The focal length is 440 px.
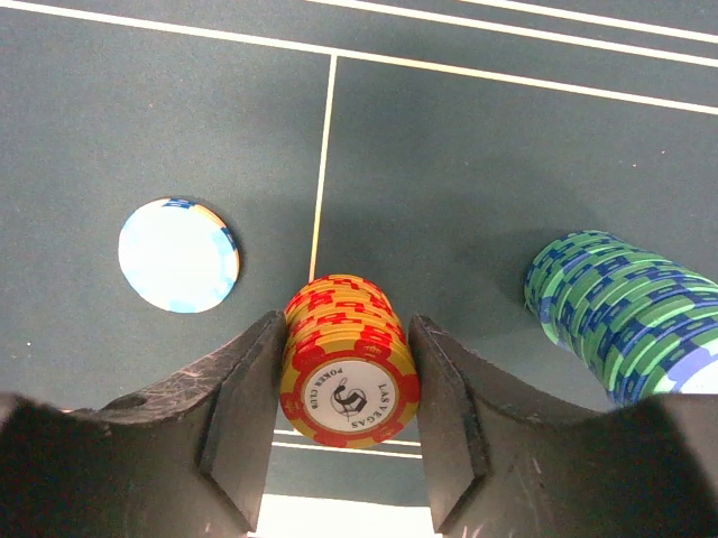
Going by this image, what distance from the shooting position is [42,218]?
0.491 feet

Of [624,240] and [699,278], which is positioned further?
[624,240]

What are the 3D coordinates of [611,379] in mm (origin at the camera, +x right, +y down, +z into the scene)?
(65, 28, 111)

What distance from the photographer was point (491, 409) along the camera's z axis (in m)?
0.07

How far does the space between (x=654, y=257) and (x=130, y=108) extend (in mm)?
163

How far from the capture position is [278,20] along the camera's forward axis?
12.7cm

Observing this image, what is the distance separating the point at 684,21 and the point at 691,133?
0.112ft

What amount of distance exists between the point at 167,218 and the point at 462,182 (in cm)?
9.8

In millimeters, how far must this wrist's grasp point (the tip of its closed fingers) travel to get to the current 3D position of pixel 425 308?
34

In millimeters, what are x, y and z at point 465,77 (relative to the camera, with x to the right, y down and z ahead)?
(33, -58, 134)

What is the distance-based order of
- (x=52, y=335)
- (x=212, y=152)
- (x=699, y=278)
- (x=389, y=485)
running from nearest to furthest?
(x=699, y=278) → (x=212, y=152) → (x=52, y=335) → (x=389, y=485)

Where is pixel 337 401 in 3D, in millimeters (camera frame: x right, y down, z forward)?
(-5, 37, 122)

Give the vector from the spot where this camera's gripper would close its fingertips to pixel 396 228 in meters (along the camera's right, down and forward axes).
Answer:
(0.017, -0.032, 0.004)

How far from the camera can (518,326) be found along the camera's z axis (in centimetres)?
17.1

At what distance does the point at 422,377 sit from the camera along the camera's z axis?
0.397ft

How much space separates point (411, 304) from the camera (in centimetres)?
16.6

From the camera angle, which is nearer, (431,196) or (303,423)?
(303,423)

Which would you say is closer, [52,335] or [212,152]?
[212,152]

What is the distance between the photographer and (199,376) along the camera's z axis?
0.295 feet

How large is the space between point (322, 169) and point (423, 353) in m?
0.07

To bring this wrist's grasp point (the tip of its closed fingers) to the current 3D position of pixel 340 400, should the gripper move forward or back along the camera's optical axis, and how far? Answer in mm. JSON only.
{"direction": "back", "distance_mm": 28}

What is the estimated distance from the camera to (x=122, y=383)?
0.18 m

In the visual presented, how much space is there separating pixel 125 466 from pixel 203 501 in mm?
24

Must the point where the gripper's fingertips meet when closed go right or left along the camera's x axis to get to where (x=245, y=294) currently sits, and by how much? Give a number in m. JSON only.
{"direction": "left", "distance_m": 0.038}

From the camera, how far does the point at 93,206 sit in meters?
0.15

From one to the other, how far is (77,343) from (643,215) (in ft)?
0.71

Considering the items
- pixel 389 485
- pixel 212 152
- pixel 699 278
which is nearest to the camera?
pixel 699 278
